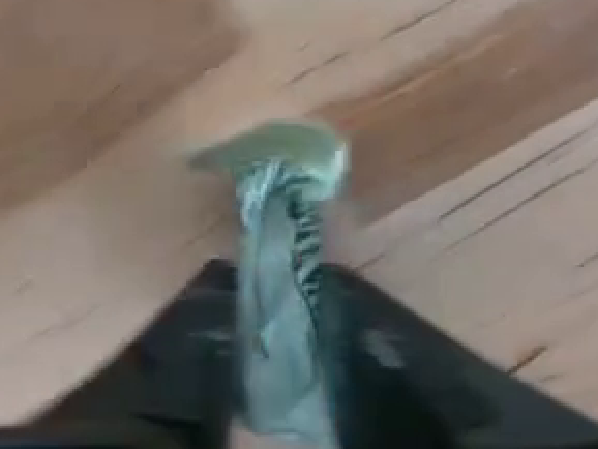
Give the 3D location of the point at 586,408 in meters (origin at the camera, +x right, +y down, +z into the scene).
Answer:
(0.048, 0.031, 0.120)

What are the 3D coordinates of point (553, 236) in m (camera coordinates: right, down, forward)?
(0.038, 0.002, 0.107)

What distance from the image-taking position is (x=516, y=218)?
0.345 ft

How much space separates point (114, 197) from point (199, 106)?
0.061ft

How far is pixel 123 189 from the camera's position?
96 mm

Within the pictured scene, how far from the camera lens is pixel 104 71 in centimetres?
8.9

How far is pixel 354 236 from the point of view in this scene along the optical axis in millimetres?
103

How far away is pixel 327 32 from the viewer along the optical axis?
9.1cm

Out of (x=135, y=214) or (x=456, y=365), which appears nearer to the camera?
(x=456, y=365)

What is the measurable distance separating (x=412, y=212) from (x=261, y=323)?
0.028 m

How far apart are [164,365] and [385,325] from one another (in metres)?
0.029

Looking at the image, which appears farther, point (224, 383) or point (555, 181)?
point (555, 181)

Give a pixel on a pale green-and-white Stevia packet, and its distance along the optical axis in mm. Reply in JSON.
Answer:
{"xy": [278, 290], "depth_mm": 96}

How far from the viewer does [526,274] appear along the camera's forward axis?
4.28 inches

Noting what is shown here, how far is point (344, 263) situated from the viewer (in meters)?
0.105

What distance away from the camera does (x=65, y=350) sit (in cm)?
10.5

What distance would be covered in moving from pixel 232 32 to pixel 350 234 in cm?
3.5
